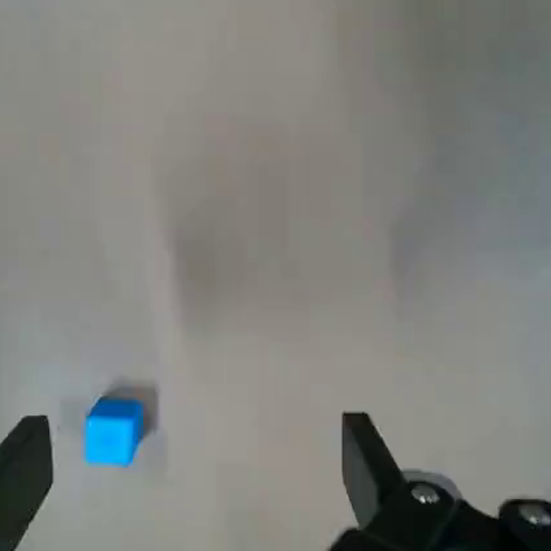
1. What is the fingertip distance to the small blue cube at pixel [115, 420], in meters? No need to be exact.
0.07 meters
